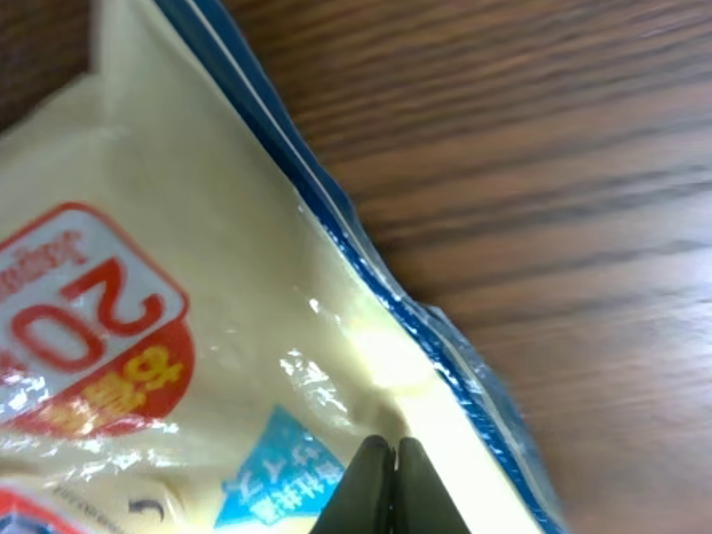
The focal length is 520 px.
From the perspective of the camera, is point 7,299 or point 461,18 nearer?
point 461,18

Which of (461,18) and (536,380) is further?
(536,380)

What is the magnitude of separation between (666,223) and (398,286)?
4.6 cm

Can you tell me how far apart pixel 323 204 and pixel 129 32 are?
39 millimetres

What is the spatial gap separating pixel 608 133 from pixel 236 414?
8.4cm

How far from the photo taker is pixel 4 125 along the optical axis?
3.60 inches

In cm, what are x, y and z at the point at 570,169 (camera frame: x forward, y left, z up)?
(8.1, -3.4, 1.6)

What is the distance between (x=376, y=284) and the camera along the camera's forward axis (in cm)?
9.4

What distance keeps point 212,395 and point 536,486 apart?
7.3cm

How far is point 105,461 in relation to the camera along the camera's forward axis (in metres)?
0.11

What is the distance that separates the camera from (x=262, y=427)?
0.10m

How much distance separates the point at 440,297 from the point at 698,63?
54mm

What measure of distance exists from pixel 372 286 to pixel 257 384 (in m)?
0.03

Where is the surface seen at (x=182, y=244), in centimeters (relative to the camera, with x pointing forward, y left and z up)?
(9.3, 3.0, 0.4)

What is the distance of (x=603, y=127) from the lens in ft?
0.25

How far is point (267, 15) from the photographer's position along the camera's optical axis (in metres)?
0.08

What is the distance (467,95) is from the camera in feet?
0.26

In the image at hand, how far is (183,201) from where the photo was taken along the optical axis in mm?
90

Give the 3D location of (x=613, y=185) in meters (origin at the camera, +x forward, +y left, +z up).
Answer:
(0.081, -0.041, 0.013)

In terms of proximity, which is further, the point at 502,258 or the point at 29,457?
the point at 29,457

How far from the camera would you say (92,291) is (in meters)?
0.10
